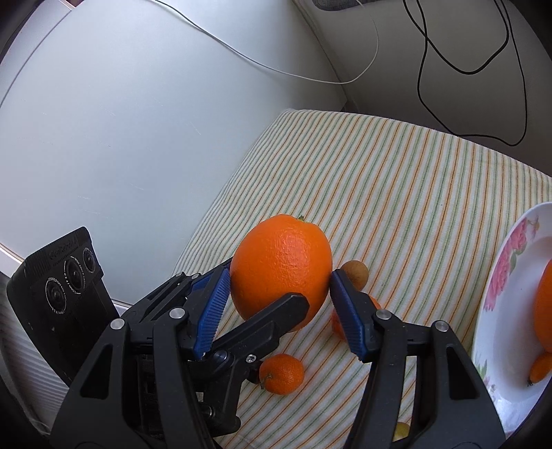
Depth estimate for the point at (315,257), please. A rough figure will do. Answer: around 12 cm
Depth estimate for the point at (101,159), please. A rough figure will do. Answer: around 16 cm
Depth estimate for the point at (316,399), please. A rough figure will do. Answer: around 11 cm
Depth estimate for the point at (366,173), please. A rough figure will do. Answer: around 18 cm
Depth estimate for the point at (188,92), please. A rough figure will do. Answer: around 20 cm
